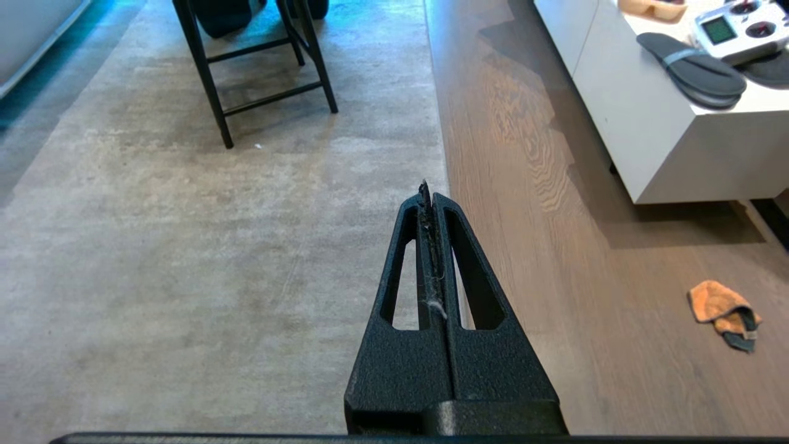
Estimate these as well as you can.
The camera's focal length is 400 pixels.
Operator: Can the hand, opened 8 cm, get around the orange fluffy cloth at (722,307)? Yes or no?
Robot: no
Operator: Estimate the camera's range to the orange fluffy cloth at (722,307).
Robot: 96.9 cm
